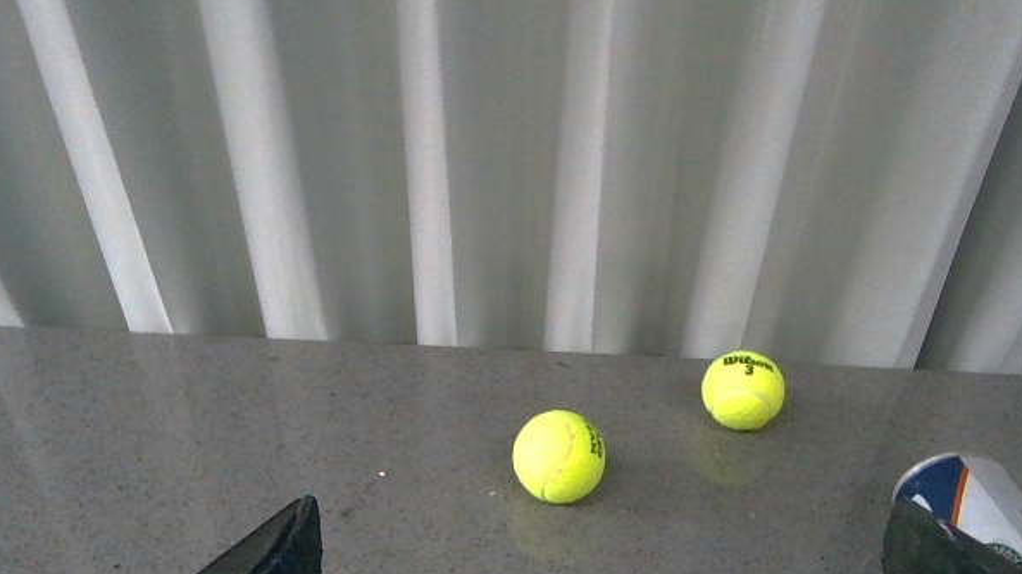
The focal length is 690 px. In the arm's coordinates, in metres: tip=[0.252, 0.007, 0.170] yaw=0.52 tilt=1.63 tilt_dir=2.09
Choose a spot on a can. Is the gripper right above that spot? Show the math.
Can: at (983, 497)
Spot straight below the gripper: below the image
Offset right in the image ≈ 0.242 m
Offset up in the image ≈ 0.221 m
Image right, in the arm's axes = (cos(yaw), sin(yaw)) = (cos(0.52), sin(0.52)) = (0.868, 0.497)
Image up, in the arm's axes = (-sin(yaw), cos(yaw)) = (-0.497, 0.868)
Move = offset right · image right + offset up · image up = 0.242 · (0.868, 0.497) + 0.221 · (-0.497, 0.868) = (0.100, 0.312) m
Goal = tip + move = (0.252, 0.007) + (0.100, 0.312) = (0.352, 0.319) m
Distance to move = √(0.100² + 0.312²) = 0.328 m
Lined up (within 0.02 m)? 0.328 ≥ 0.02, so no
